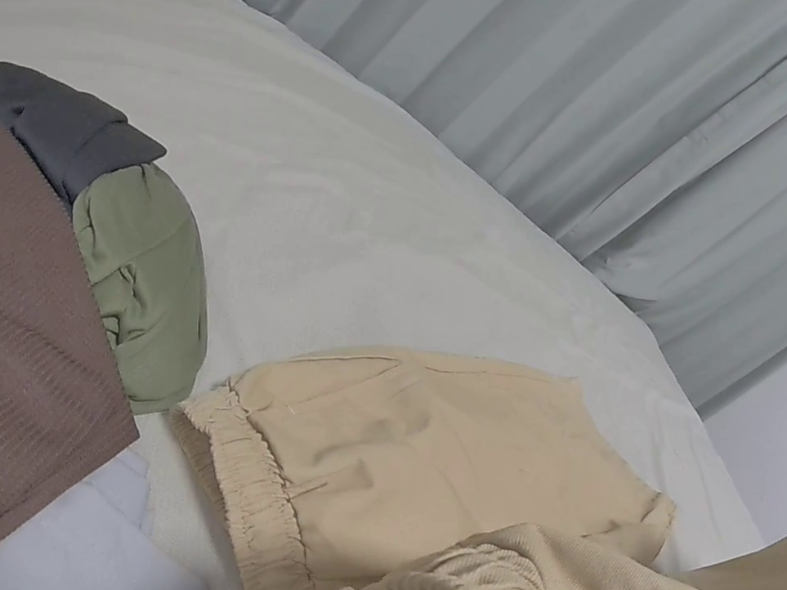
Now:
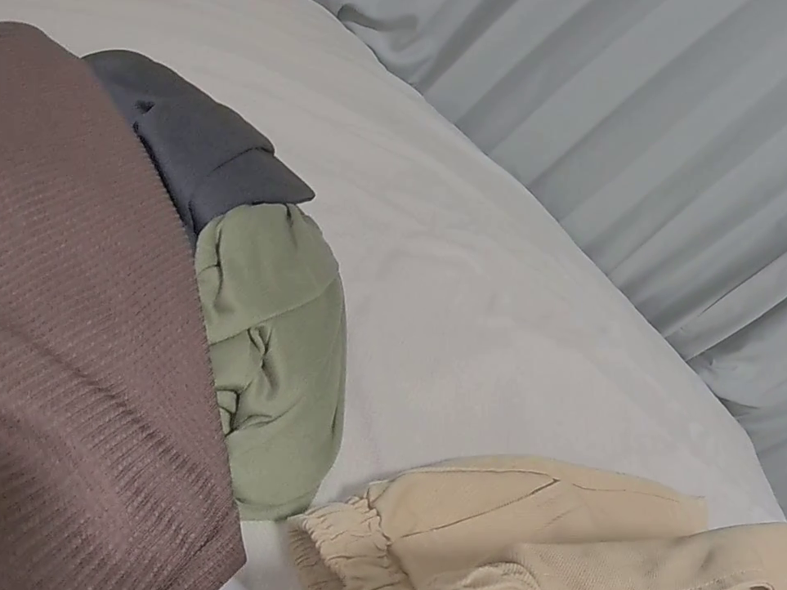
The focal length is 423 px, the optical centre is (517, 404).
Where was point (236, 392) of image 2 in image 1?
[116, 317]
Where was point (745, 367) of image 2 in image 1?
[639, 262]
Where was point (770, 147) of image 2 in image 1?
[646, 46]
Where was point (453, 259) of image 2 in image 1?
[309, 185]
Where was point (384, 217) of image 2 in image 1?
[238, 157]
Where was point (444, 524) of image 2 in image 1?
[295, 397]
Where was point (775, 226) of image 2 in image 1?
[656, 124]
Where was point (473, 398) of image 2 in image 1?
[327, 303]
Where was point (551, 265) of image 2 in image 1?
[421, 179]
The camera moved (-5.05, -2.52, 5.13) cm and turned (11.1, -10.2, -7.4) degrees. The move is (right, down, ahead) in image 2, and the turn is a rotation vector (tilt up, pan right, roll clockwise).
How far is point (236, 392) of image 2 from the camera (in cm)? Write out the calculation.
Match in image 1: (116, 317)
Lens distortion: too large to triangulate
Depth: about 12.8 cm
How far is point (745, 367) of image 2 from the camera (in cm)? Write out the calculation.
Match in image 1: (639, 262)
Lens distortion: too large to triangulate
Depth: about 133.1 cm
